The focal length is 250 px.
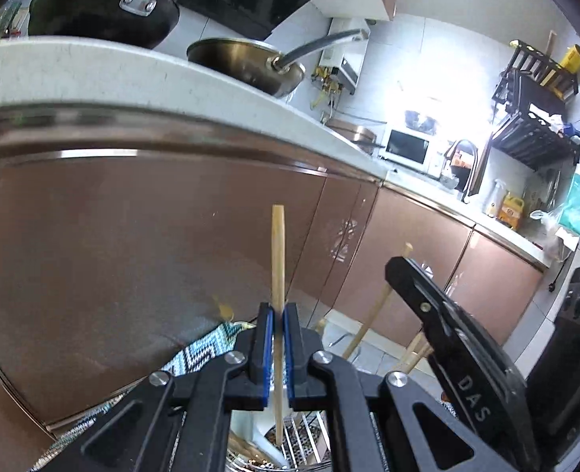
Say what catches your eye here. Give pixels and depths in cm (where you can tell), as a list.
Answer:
- dish rack [533,112]
- pale wooden chopstick [277,252]: 12.4 cm
- white holder [260,431]
- patterned cloth [199,352]: 30.0 cm
- wire rack [302,431]

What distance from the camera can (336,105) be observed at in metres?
1.50

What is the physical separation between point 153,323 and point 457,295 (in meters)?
1.09

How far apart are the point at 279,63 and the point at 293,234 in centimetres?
37.4

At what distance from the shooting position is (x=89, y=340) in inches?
6.50

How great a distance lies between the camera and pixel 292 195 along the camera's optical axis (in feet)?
1.29

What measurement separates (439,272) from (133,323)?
1055mm

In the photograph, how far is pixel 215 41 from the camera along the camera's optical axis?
39.5 centimetres

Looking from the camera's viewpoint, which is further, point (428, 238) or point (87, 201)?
point (428, 238)

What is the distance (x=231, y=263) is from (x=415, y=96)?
1.62 meters

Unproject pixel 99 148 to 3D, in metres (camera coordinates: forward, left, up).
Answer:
(0.128, 0.136, 0.065)

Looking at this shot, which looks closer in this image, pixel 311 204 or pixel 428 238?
pixel 311 204

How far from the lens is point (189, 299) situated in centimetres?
28.4

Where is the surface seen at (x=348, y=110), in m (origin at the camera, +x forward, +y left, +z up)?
(1.478, -0.405, 0.857)

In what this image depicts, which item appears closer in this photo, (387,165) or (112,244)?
(112,244)

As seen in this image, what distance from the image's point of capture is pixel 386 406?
0.196 ft

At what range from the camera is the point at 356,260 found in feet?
3.56

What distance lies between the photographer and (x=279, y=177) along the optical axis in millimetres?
342
